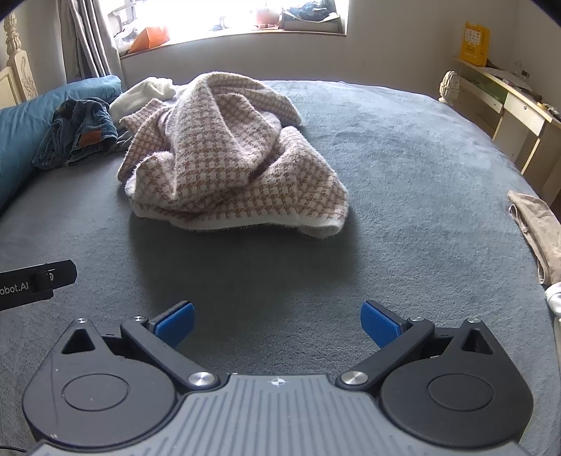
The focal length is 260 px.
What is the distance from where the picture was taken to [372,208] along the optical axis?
0.367 metres

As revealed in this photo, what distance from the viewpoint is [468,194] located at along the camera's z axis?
39.5 centimetres

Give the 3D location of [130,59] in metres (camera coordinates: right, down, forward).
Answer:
(-0.939, -1.148, 1.153)

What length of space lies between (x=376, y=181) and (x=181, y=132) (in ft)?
1.021

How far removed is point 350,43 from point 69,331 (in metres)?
1.631

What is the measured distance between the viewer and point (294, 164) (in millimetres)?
303

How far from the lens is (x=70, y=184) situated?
453 mm

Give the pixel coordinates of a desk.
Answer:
(508,104)

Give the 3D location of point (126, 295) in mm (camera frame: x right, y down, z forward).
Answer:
(-190, 68, 282)

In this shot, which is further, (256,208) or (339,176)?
(339,176)

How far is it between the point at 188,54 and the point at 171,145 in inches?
52.96

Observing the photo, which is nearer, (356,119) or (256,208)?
(256,208)

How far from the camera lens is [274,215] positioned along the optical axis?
0.305m

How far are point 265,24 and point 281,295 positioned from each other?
6.055 ft

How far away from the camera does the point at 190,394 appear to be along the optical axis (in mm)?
52

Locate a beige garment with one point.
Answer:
[536,235]

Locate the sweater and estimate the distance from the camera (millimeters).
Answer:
(228, 164), 279 millimeters

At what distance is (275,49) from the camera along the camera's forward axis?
1.183m

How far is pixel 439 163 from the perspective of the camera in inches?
17.90

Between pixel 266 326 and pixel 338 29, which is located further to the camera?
pixel 338 29
